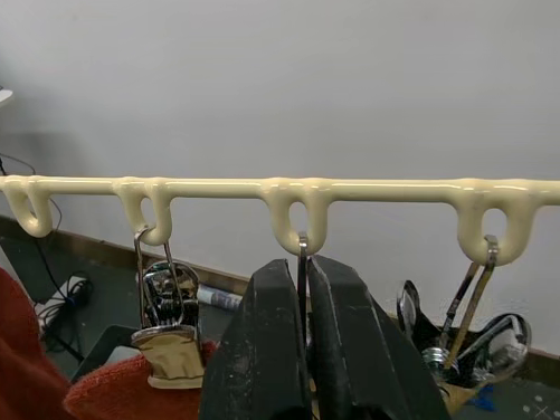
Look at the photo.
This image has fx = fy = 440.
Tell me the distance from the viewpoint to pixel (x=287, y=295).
78 mm.

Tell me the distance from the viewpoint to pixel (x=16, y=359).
197 mm.

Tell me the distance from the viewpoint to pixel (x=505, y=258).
119 mm.

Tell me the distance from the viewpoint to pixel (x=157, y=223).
126 mm.

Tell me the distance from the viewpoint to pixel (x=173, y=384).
140 mm.

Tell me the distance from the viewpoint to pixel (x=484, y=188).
104 mm.

